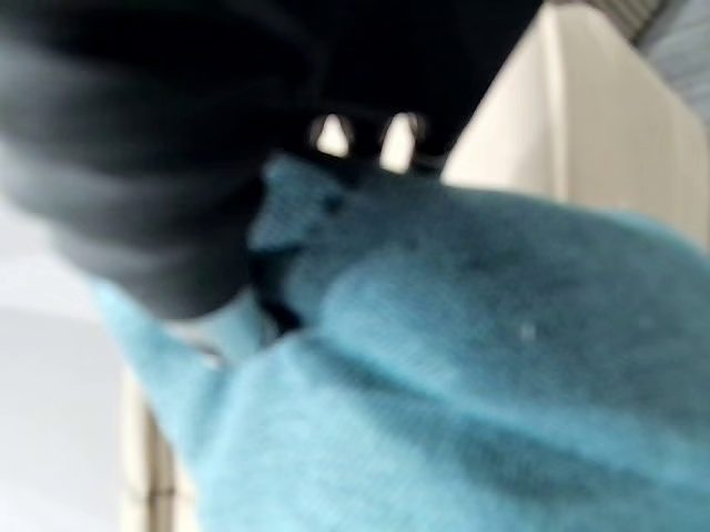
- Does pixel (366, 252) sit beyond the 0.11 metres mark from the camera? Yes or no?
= No.
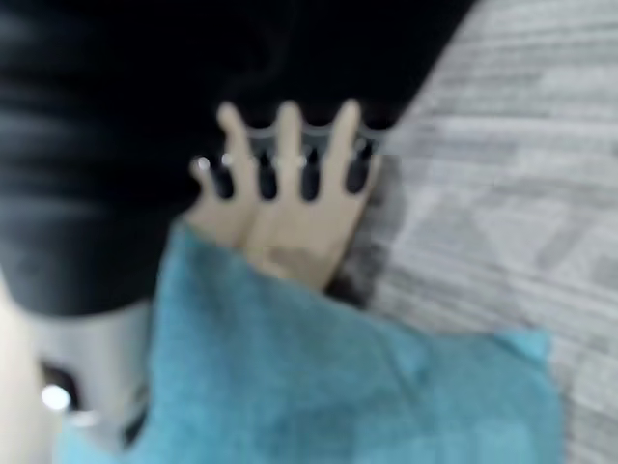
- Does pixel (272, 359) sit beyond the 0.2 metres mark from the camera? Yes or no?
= No.
